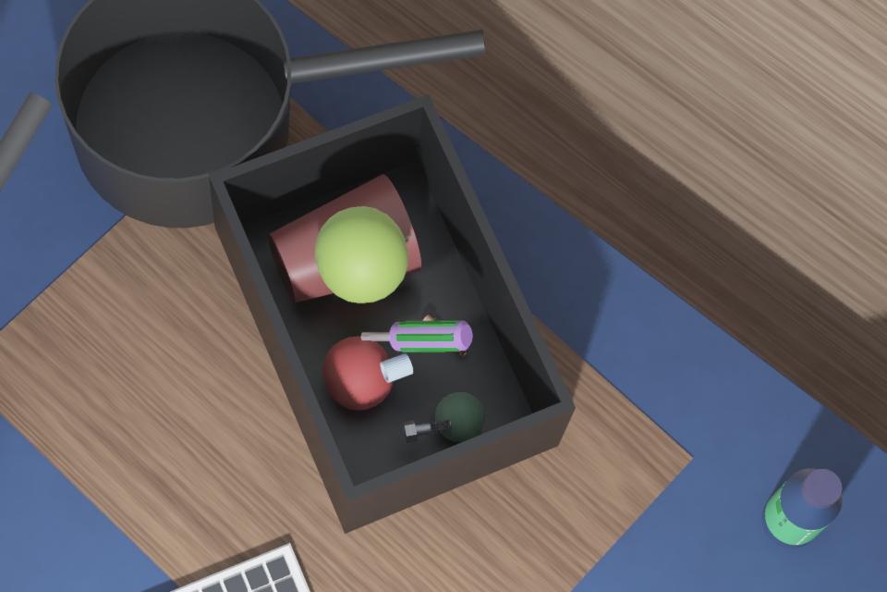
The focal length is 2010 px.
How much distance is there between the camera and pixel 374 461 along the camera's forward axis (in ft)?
5.66

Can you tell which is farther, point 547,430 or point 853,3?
point 547,430

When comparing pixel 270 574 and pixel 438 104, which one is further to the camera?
pixel 438 104

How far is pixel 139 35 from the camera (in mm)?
1833

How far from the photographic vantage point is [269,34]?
1763 mm

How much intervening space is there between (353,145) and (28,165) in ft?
1.00

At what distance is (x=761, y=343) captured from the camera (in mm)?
2117

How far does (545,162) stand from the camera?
2124mm

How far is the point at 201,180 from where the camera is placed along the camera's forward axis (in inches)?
66.37

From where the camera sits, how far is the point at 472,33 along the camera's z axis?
1.71 meters

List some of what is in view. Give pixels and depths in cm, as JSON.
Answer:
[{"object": "bolt", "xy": [423, 429], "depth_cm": 169.1}, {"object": "bottle", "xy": [802, 507], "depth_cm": 164.1}]

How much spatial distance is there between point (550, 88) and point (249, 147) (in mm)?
332

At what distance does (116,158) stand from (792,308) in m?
0.68

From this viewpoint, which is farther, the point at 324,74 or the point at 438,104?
the point at 438,104

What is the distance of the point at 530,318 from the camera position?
165.4 centimetres

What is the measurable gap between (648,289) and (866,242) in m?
0.20

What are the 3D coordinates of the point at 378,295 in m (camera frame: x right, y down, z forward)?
(-0.053, 0.000, 1.650)

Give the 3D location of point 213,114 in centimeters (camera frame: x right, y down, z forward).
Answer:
(-20.8, -16.4, 182.1)
